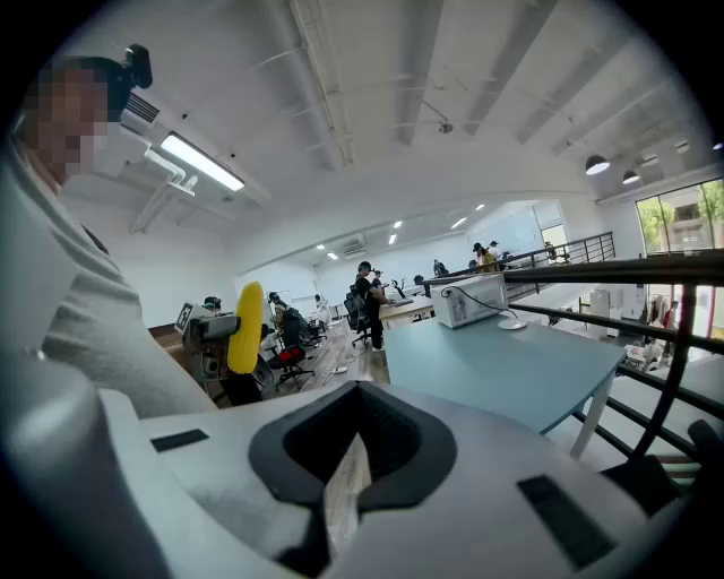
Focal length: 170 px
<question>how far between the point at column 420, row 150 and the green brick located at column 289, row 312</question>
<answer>No green brick in this image</answer>
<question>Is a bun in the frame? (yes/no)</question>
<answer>No</answer>
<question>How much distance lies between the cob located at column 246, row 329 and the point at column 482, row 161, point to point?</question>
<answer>4.28m</answer>
